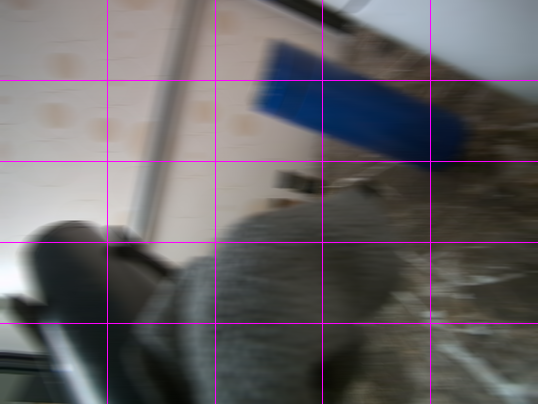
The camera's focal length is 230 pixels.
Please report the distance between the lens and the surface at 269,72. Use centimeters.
The camera is 19.6 centimeters from the surface at 269,72.

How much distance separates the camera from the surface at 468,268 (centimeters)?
21.5 centimeters, roughly.

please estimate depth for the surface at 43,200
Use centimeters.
Roughly 54.7 centimeters.

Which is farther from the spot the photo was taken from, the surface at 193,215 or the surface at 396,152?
Farther: the surface at 193,215

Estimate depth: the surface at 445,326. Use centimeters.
22.3 centimeters.

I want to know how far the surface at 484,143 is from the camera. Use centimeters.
22.6 centimeters, roughly.

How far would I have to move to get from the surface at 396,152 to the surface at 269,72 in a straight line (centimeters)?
Approximately 16.0 centimeters.

